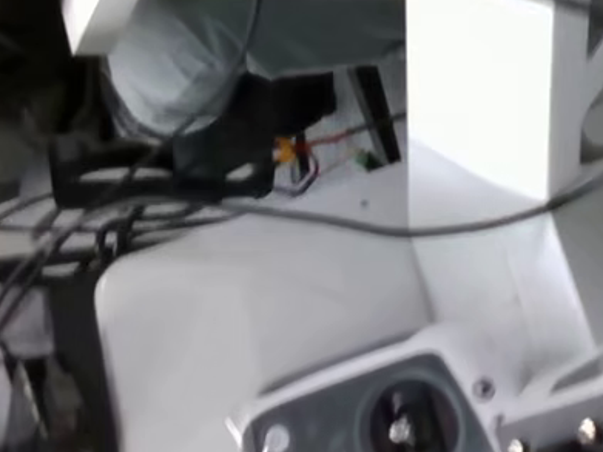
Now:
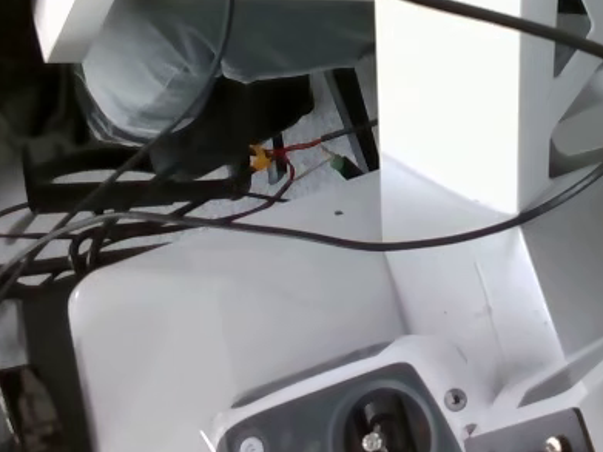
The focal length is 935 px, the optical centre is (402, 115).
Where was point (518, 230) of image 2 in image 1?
[549, 217]
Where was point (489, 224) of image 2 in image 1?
[519, 210]
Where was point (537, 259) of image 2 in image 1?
[568, 247]
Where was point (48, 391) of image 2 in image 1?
[74, 379]
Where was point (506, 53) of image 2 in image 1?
[538, 33]
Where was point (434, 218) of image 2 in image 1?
[462, 204]
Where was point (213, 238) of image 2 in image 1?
[239, 225]
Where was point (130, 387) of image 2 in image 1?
[154, 376]
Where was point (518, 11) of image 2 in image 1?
out of view
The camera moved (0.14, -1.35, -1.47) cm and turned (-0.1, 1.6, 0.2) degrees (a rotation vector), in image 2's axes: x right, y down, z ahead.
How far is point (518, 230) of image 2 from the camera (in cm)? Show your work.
Match in image 1: (549, 217)
Lens distortion: small
Corrected for the turn = (549, 217) rotated by (0.1, -1.6, -0.2) degrees = (523, 214)
Shift in y = 214 - 230 = -16 px
Pixels from centre = 214 - 115 = 99 px
Depth = (focal length · move down - pixels from centre · move ahead) / shift = (935 · (-1.35) - 99 · (-1.47)) / (-16) = (-1262.25 - (-145.53)) / (-16) = -1116.72 / (-16) = 69.8 cm
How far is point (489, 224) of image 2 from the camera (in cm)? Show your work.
Match in image 1: (519, 210)
Lens distortion: small
Corrected for the turn = (519, 210) rotated by (0.1, -1.6, -0.2) degrees = (493, 208)
Shift in y = 208 - 224 = -16 px
Pixels from centre = 208 - 115 = 93 px
Depth = (focal length · move down - pixels from centre · move ahead) / shift = (935 · (-1.35) - 93 · (-1.47)) / (-16) = (-1262.25 - (-136.71)) / (-16) = -1125.54 / (-16) = 70.3 cm
